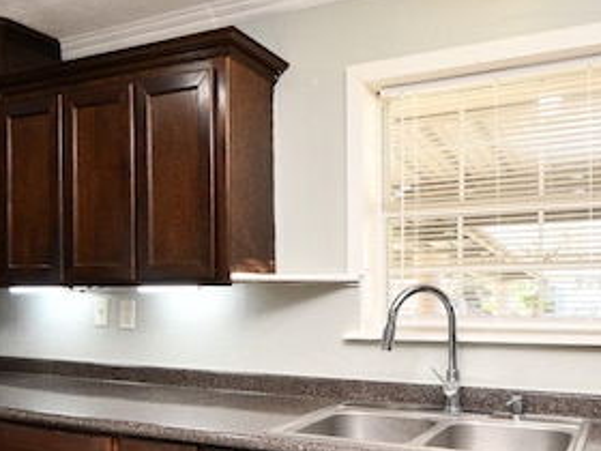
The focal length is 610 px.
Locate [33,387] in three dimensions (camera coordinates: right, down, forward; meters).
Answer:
(-1.13, 0.71, 2.71)

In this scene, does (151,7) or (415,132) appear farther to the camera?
(151,7)

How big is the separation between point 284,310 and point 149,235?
59cm

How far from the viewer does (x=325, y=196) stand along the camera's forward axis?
2.42m

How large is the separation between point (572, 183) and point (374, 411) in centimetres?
104

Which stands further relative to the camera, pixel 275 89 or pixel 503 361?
pixel 275 89

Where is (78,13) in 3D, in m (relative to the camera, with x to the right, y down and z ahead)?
(-0.94, -0.89, 2.90)

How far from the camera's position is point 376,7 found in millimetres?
2396

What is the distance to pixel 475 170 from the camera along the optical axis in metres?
2.21

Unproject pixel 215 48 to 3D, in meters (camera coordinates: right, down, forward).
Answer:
(-0.29, -0.62, 2.32)

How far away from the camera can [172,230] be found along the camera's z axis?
2338mm

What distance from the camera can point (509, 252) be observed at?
212cm

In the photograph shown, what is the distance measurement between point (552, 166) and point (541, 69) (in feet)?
1.08

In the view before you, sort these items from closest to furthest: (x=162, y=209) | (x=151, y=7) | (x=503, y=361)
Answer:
(x=503, y=361) < (x=162, y=209) < (x=151, y=7)

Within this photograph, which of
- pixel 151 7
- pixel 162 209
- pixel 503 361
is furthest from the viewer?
pixel 151 7

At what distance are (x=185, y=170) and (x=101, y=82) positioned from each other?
1.77 ft

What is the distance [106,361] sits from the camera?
289cm

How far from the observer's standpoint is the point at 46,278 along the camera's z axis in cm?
266

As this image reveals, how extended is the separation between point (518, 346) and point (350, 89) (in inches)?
45.0

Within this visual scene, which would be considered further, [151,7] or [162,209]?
[151,7]

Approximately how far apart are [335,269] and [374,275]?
0.15 m

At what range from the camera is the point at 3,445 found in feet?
7.33

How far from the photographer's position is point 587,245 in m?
1.99
